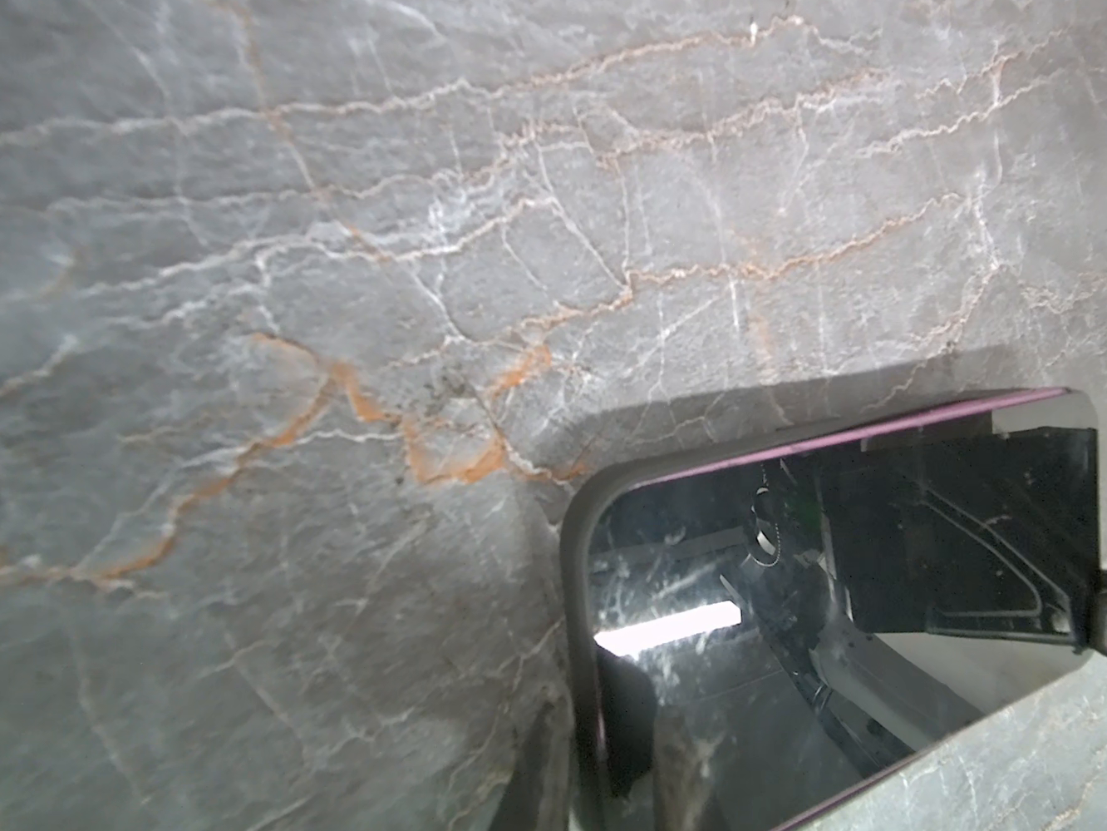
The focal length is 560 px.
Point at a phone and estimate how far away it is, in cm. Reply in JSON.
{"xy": [806, 579], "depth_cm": 11.0}
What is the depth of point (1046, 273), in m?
0.170
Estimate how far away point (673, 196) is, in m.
0.112
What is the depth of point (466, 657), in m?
0.094
